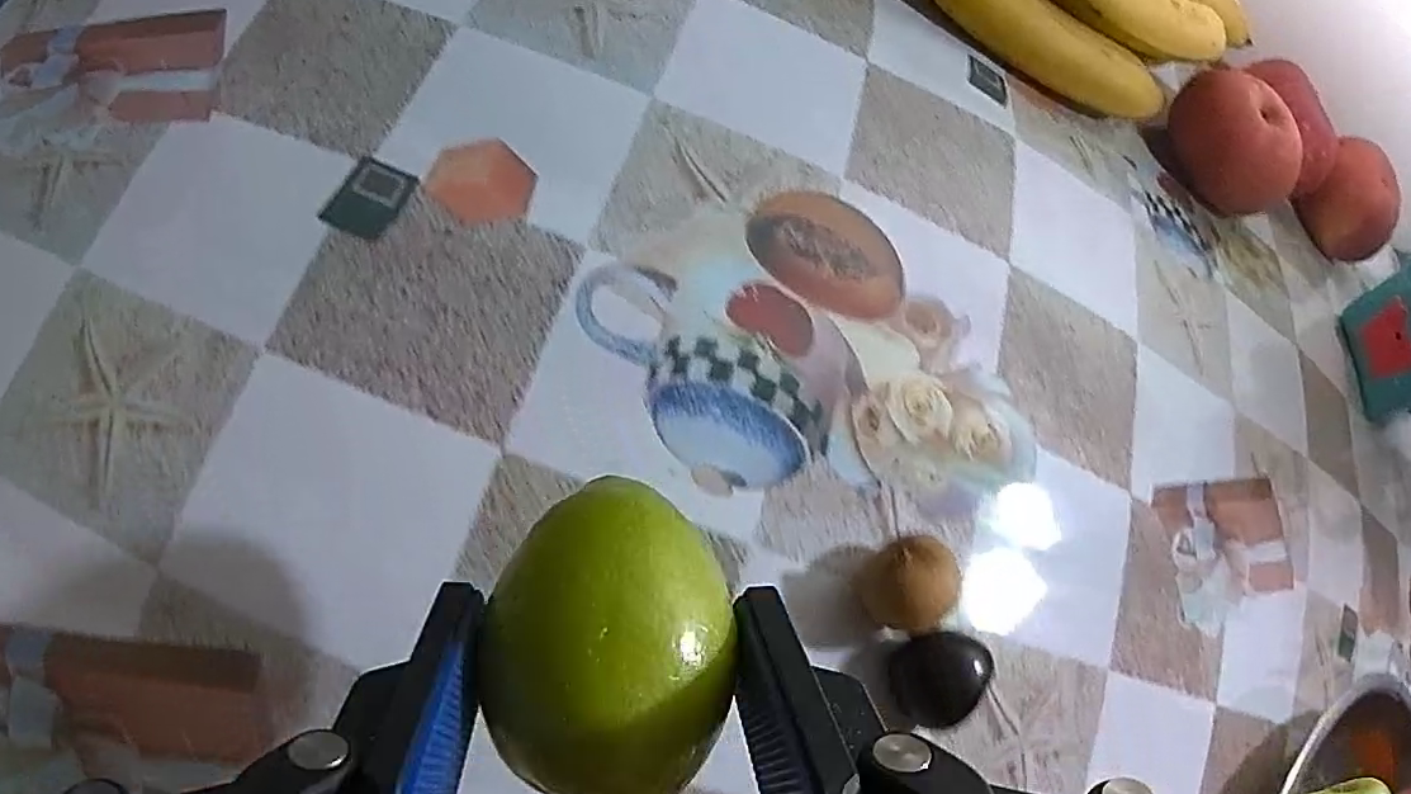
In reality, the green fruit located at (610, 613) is 4 cm wide.
